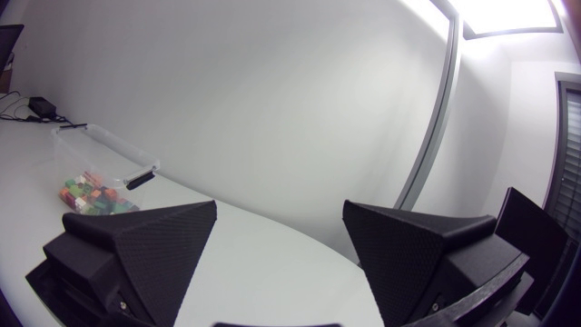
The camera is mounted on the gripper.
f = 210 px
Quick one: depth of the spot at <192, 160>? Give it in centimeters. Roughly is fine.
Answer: about 75 cm
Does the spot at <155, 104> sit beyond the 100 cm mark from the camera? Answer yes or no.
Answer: no
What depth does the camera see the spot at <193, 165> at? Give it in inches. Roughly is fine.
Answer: about 30 in
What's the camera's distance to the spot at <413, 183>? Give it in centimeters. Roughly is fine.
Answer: about 62 cm
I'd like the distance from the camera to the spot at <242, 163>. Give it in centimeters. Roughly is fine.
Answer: about 77 cm
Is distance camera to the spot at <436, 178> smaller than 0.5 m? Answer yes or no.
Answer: no
